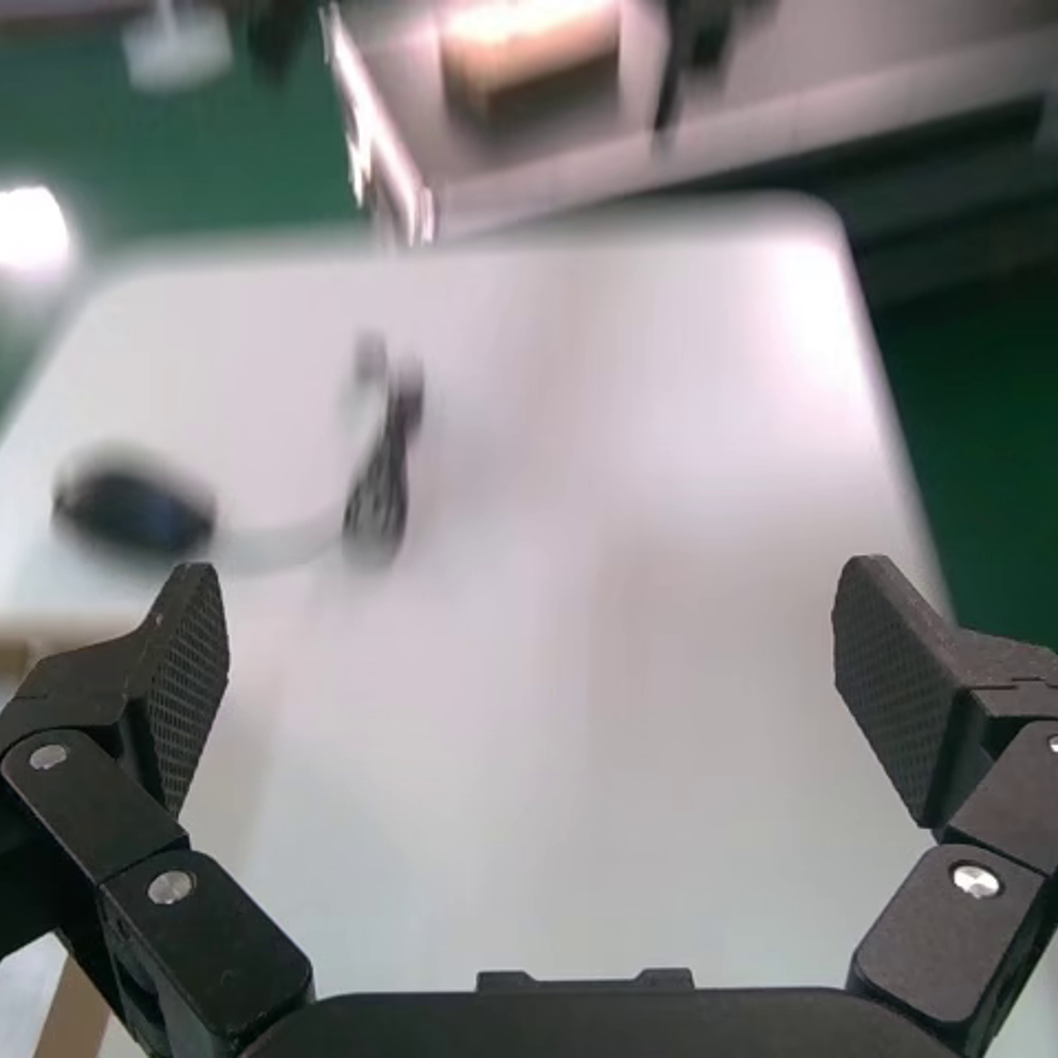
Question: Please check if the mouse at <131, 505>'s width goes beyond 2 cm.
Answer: yes

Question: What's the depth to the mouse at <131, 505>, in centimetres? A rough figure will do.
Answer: 56 cm

